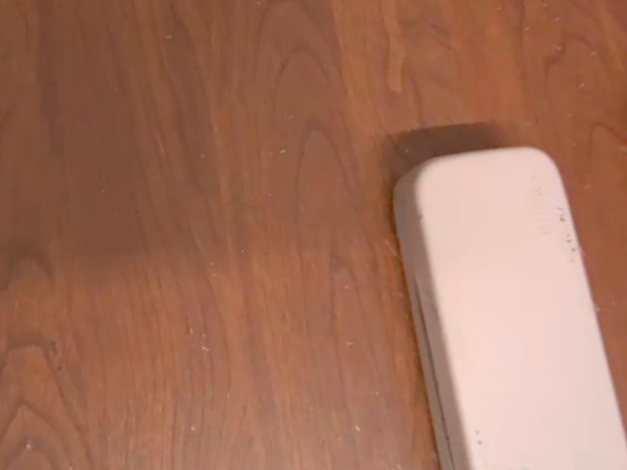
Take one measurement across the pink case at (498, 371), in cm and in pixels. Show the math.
True size ≈ 7.4 cm
Endpoints: (426, 386), (603, 350)
Size in the image = √((603 − 426)² + (386 − 350)²) = 181 px
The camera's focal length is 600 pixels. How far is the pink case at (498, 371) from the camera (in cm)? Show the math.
Depth = focal length × true size / size in the image = 600 × 7.4 / 181 = 24.5 cm
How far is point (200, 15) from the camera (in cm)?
28.3
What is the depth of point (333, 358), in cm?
26.0
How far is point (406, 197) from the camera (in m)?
0.262
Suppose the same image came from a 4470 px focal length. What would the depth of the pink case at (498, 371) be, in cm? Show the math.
Depth = focal length × true size / size in the image = 4470 × 7.4 / 181 = 182.8 cm
